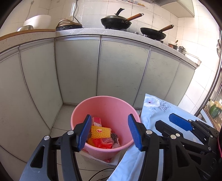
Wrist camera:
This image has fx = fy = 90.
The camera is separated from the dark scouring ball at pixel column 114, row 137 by 34.8 cm.
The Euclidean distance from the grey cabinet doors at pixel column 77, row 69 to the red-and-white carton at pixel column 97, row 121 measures 48.3 cm.
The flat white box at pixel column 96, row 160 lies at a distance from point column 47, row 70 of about 67.3 cm.
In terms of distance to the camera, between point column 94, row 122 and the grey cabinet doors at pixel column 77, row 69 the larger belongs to the grey cabinet doors at pixel column 77, row 69.
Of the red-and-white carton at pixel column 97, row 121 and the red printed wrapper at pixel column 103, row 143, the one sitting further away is the red-and-white carton.
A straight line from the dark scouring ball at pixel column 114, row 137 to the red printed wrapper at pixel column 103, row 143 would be 7.3 cm long.
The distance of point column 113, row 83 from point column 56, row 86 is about 52.9 cm.
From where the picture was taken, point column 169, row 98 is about 90.2 cm away.
